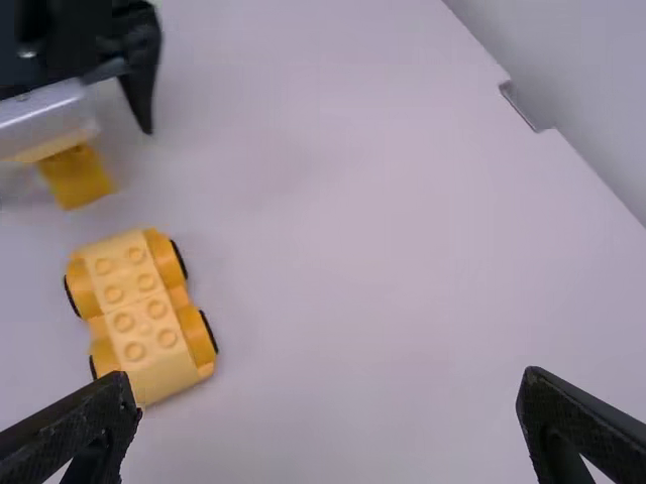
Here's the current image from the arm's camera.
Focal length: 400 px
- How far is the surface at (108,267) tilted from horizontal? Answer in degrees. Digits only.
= 2
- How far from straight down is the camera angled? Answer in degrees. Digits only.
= 29
